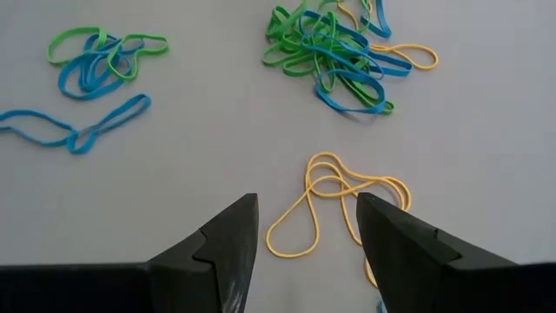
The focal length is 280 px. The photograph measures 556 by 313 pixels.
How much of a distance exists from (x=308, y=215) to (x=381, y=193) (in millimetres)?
60

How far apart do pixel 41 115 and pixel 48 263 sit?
0.454 ft

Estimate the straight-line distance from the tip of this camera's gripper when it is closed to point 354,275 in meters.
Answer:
0.115

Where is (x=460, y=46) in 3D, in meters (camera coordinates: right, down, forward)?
(0.184, -0.115, 0.288)

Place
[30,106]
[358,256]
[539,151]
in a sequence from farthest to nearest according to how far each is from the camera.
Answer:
1. [30,106]
2. [539,151]
3. [358,256]

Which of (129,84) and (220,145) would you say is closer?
(220,145)

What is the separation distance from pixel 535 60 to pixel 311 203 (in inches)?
10.70

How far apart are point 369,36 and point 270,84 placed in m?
0.121

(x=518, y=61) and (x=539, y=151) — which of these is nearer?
(x=539, y=151)

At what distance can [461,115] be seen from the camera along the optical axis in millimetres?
252

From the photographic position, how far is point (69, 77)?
0.908ft

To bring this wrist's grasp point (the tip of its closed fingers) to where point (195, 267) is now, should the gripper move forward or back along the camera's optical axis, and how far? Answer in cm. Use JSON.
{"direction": "back", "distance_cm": 5.4}

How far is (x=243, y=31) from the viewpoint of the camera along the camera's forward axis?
30.2cm

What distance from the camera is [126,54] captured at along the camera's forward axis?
0.286m

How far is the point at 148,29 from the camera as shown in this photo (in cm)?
30.6

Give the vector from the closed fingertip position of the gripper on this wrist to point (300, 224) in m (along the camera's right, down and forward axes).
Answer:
(0.003, 0.032, 0.103)

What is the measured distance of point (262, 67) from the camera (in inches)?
11.02

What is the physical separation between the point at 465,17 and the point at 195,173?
0.327m

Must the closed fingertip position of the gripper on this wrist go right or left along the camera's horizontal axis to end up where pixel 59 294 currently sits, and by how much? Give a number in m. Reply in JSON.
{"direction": "left", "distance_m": 0.038}

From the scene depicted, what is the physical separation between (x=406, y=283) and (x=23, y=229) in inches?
10.63

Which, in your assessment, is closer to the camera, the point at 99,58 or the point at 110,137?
the point at 110,137

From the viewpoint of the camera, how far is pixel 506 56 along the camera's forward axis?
28.1cm

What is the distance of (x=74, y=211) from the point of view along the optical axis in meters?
0.218

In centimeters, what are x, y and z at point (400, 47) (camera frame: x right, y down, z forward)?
(12.1, -11.4, 28.8)

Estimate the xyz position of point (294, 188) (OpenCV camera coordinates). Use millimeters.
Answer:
(10, 24, 225)

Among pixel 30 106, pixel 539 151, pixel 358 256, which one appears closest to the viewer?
pixel 358 256

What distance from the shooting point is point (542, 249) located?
7.93 inches
